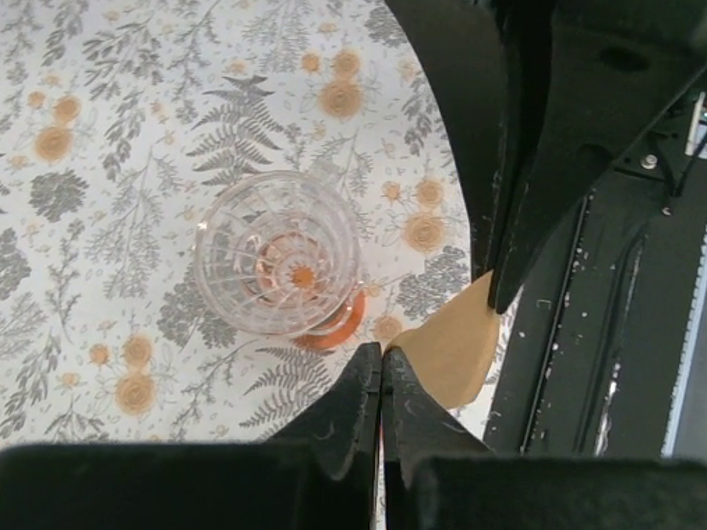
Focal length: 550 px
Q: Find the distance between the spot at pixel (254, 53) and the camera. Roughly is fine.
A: roughly 24 inches
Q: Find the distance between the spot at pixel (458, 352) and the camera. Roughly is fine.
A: roughly 7 inches
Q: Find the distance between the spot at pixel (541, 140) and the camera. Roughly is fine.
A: roughly 4 inches
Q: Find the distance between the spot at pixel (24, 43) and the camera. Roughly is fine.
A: roughly 25 inches
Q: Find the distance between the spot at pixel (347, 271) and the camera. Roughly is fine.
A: roughly 13 inches
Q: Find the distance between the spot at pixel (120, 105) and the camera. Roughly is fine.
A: roughly 24 inches
